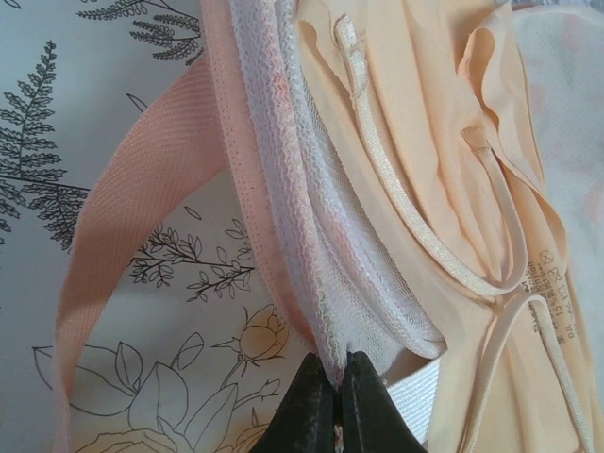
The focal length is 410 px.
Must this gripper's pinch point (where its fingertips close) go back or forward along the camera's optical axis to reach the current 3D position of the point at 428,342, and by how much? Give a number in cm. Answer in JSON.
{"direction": "forward", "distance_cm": 2.1}

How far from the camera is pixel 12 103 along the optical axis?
93mm

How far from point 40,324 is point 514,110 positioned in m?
0.19

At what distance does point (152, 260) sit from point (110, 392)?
3.3cm

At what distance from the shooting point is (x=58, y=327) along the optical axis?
95 millimetres

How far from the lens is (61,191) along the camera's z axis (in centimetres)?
9.8

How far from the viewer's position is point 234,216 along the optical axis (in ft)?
0.41

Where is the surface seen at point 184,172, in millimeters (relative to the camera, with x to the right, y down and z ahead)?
(-33, -15, 116)

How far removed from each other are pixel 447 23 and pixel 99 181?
5.33 inches

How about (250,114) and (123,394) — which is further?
(123,394)

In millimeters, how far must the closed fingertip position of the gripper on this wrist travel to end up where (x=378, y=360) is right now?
19

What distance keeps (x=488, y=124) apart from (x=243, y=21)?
12.5cm

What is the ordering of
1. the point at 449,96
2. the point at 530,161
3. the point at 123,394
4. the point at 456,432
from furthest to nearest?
the point at 530,161
the point at 449,96
the point at 456,432
the point at 123,394

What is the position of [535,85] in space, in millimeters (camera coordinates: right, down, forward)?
(139, -84, 233)

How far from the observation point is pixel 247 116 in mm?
82

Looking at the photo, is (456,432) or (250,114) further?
(456,432)

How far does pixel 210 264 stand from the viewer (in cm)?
12.0

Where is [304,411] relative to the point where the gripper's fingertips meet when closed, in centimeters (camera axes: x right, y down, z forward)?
(-0.8, -0.5, -3.1)

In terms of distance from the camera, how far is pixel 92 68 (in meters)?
0.10

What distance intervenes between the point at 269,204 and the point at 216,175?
0.138 feet

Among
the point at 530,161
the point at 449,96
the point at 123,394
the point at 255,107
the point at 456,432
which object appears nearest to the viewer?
the point at 255,107

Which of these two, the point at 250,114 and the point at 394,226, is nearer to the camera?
the point at 250,114

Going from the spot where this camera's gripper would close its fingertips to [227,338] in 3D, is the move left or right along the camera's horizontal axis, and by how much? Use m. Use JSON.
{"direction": "left", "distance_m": 0.030}

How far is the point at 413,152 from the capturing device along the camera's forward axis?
0.415ft

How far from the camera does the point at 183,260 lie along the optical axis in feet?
0.38

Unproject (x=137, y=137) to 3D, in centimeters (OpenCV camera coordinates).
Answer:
(-4.2, -2.3, 10.7)
